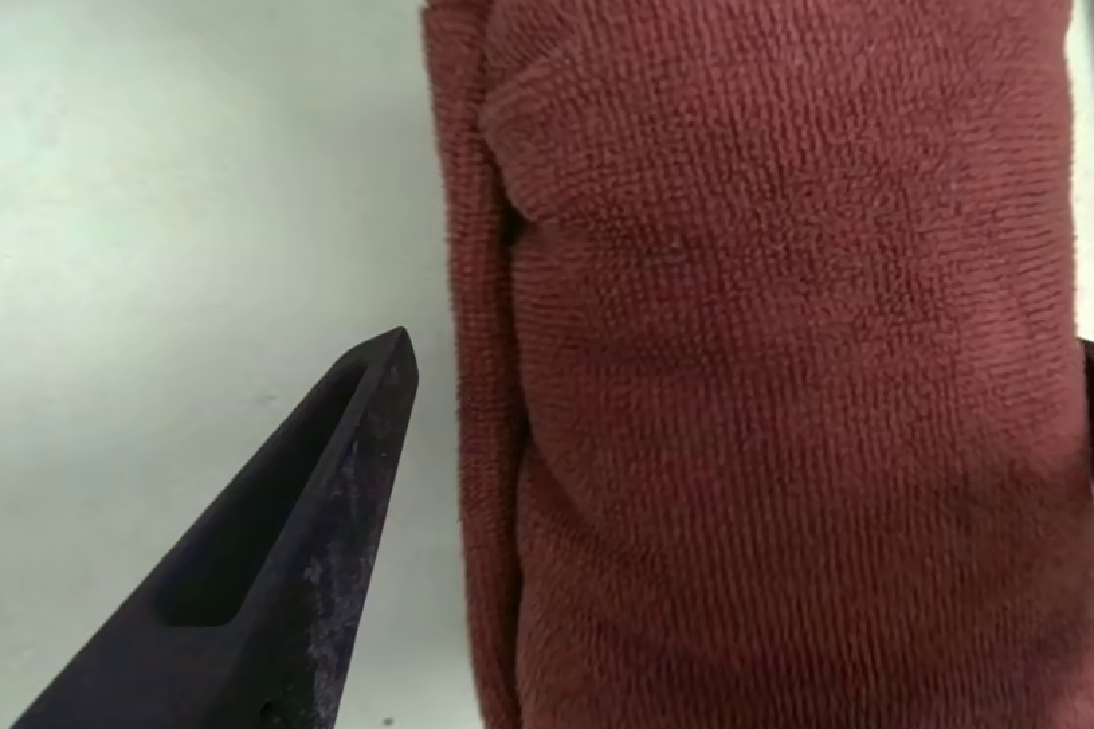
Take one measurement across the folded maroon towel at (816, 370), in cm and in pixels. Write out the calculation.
True size ≈ 7.7 cm
Endpoints: (459, 395), (1082, 353)
Size in pixels = √((1082 - 459)² + (395 - 353)²) = 624 px
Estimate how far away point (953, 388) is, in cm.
9.2
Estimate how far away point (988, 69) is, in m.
0.09
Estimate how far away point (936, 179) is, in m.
0.09
